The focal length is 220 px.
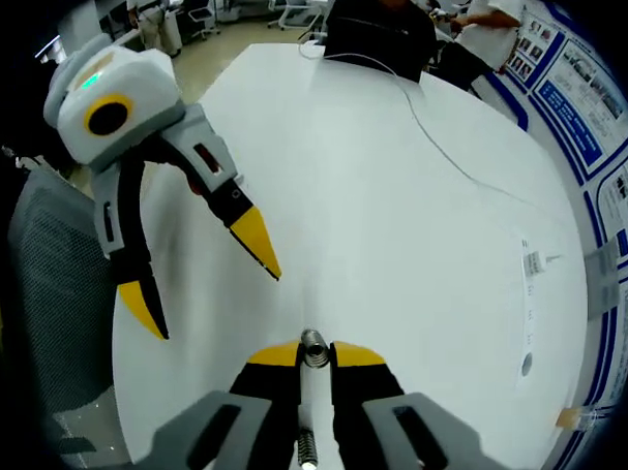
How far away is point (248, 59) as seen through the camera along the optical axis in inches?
14.02

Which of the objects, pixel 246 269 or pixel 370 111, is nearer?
pixel 246 269

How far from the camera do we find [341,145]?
0.268 m

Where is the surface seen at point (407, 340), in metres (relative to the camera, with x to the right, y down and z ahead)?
(0.094, 0.107, 0.189)

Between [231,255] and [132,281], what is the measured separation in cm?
10.7

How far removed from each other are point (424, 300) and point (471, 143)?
1.092 ft

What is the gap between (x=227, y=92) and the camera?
0.300 metres

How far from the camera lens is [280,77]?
32.5 centimetres

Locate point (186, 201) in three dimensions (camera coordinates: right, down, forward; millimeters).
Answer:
(-147, -39, 221)

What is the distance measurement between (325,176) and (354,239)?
0.082 m

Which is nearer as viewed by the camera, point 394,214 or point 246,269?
point 246,269

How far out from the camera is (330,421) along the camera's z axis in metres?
0.153

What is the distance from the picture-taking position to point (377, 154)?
26.9 centimetres

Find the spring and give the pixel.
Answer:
(314, 347)

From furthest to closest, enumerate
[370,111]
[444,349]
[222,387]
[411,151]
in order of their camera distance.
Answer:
[370,111] > [411,151] > [444,349] > [222,387]

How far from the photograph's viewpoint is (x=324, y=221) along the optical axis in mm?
226

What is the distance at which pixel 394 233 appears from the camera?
0.751 ft

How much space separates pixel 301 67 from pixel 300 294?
42.3 cm
